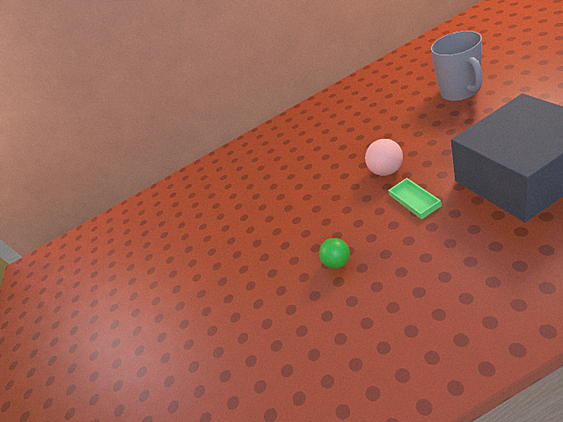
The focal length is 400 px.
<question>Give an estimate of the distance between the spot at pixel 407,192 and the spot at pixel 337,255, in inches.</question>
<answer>6 inches</answer>
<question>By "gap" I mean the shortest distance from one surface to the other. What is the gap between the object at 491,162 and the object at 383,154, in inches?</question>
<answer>3 inches</answer>
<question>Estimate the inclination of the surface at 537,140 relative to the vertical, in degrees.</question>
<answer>90°</answer>
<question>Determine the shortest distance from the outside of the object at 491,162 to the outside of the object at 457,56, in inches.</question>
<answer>4 inches</answer>
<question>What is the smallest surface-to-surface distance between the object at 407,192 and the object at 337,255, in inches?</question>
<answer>4 inches</answer>
